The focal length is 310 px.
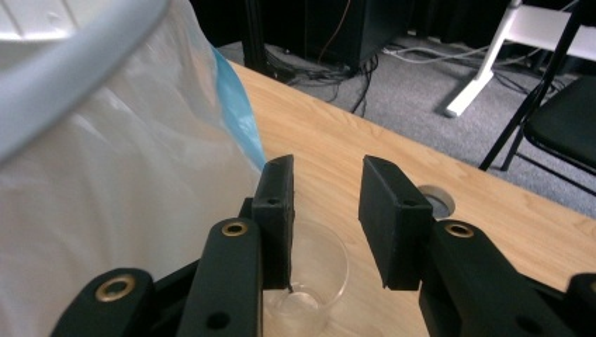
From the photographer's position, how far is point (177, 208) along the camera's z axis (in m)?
0.117

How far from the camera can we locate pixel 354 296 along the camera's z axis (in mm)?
282

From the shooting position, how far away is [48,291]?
84 mm

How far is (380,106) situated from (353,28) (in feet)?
1.310

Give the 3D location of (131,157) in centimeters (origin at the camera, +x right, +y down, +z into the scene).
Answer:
(-5.3, -0.3, 9.6)

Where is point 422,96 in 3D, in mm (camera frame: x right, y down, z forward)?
(642, -369, 1564)

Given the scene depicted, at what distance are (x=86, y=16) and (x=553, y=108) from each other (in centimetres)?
95.2

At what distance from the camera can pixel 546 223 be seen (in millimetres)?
332

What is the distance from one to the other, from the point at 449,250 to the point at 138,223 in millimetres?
97

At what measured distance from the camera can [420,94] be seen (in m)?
1.572

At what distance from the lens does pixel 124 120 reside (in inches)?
3.69

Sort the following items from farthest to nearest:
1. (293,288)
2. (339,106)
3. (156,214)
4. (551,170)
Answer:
(339,106), (551,170), (293,288), (156,214)

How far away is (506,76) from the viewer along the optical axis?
1.671 m

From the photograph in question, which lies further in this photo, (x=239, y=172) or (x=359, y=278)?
(x=359, y=278)

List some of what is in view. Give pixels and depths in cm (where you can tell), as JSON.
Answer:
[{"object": "white bag", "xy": [120, 183], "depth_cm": 9.4}, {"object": "round grey cap", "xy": [435, 201]}, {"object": "clear plastic cup", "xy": [314, 277]}]

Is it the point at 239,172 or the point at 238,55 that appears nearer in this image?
the point at 239,172

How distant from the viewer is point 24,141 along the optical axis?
0.232 ft

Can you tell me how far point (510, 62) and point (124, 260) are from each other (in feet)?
6.968
